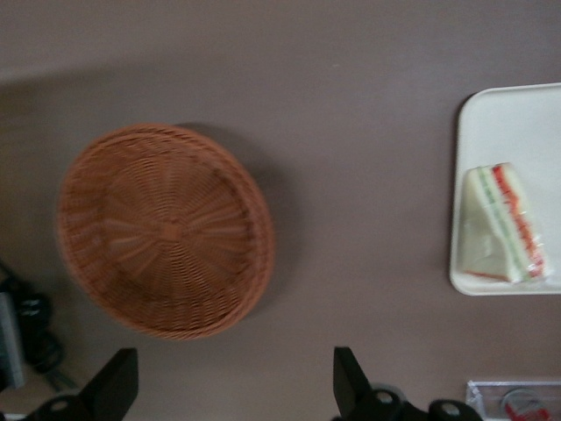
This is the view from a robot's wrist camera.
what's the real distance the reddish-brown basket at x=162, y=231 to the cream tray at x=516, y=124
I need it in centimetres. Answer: Close to 47.6 cm.
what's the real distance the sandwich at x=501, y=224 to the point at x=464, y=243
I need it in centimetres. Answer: Close to 5.8 cm.
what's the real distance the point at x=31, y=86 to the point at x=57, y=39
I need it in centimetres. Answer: Close to 7.5 cm.
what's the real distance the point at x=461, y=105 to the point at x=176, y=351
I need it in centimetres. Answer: Close to 54.4 cm.
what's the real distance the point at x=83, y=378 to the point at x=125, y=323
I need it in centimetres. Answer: Close to 21.3 cm.
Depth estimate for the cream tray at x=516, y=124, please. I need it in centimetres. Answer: 40.5 cm or so.
